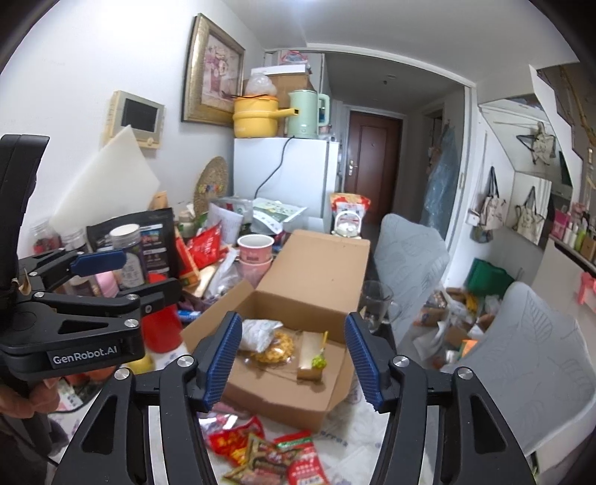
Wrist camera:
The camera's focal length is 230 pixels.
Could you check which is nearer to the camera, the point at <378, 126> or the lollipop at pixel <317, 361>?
the lollipop at pixel <317, 361>
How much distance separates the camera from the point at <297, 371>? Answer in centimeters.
40.8 cm
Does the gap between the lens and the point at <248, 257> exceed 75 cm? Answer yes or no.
no
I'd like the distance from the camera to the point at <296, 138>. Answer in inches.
37.7 in
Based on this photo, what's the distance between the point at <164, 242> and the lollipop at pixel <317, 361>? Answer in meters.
0.404 m
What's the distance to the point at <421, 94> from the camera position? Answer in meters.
1.785 m
